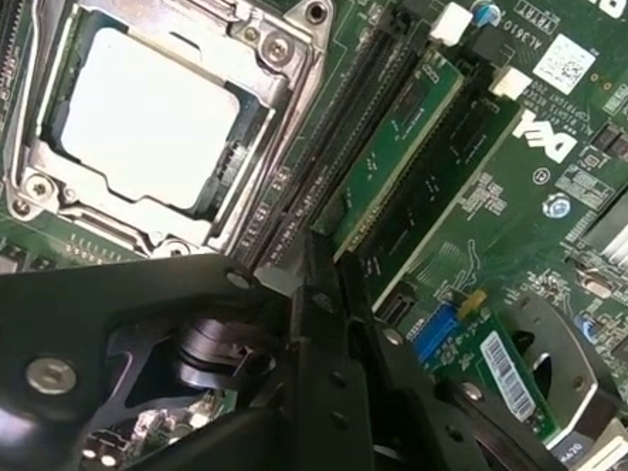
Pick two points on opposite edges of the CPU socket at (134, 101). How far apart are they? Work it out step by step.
Physical span ≈ 7.8 cm
Opposite edges: (24, 77), (292, 137)
Span in pixels = sqrt((292 - 24)^2 + (137 - 77)^2) = 275 px
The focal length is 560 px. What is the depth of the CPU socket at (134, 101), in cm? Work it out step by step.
Distance = focal length * physical span / span in pixels = 560 * 7.8 / 275 = 15.9 cm
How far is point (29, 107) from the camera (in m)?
0.16
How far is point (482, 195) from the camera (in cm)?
17.4
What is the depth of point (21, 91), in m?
0.16
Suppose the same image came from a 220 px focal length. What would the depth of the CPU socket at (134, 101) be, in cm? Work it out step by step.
Distance = focal length * physical span / span in pixels = 220 * 7.8 / 275 = 6.2 cm
